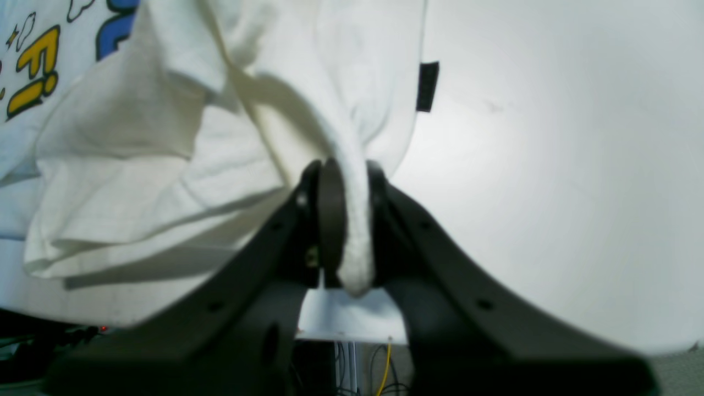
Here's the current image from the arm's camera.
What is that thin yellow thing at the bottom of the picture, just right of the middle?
It looks like a thin yellow wire or cable, next to some dark ones.
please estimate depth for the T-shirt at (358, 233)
9.5 centimetres.
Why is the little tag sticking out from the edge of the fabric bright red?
It isn't red; the little tag is black.
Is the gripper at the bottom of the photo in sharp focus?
No, it's blurry.
